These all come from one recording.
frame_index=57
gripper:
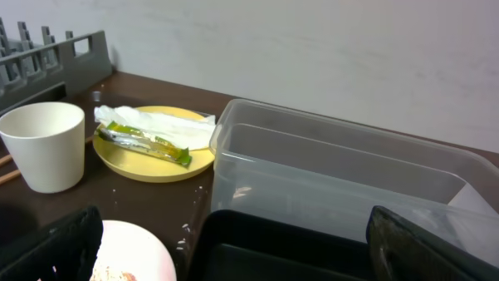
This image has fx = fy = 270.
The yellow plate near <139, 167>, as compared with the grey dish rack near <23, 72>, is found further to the right in the image.
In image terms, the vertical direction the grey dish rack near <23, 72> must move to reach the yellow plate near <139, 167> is down.
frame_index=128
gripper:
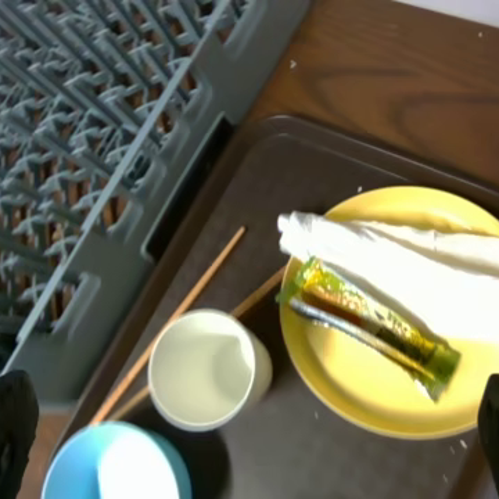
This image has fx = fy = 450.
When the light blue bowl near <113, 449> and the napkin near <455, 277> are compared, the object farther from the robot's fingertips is the light blue bowl.
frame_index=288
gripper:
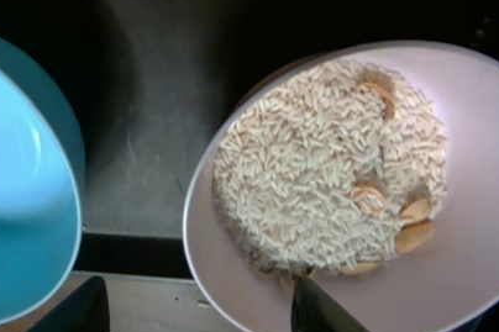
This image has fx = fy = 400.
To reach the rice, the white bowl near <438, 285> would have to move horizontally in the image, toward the left.
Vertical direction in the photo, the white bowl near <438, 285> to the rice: up.
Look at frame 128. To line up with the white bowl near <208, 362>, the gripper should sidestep left.
